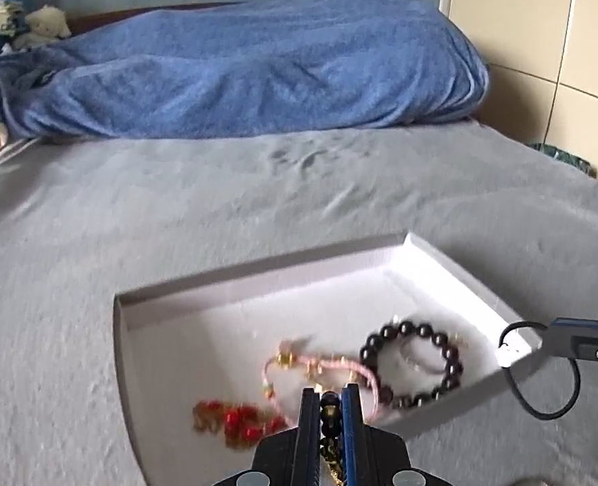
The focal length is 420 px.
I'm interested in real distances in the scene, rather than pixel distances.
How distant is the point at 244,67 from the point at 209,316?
79.2 centimetres

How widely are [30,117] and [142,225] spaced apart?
57.8cm

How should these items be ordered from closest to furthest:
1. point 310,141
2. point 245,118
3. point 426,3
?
point 310,141, point 245,118, point 426,3

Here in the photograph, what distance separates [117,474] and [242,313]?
0.571 feet

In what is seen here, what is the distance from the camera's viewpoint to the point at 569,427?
0.786 feet

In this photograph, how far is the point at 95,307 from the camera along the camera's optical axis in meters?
0.359

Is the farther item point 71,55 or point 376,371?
point 71,55

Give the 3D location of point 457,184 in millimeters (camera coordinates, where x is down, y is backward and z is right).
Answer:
(-105, -675, 268)

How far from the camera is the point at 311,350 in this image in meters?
0.316

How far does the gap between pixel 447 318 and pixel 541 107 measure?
1534 mm

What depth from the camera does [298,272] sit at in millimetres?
382

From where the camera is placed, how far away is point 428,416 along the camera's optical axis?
232mm

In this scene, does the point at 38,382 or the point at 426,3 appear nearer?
the point at 38,382

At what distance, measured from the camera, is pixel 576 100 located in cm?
127.0

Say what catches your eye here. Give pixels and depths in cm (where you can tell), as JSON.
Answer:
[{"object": "black bead bracelet", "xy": [414, 362]}, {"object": "grey tray", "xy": [157, 461], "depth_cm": 21.6}, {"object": "black cord bracelet", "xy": [542, 386]}, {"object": "blue blanket", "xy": [232, 62], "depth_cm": 96.8}, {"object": "pink cord bracelet", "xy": [325, 366]}]

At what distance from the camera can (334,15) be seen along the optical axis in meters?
1.137

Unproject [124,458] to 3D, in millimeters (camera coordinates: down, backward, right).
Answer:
(132, -223, -115)

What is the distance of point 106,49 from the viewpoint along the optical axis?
3.428ft
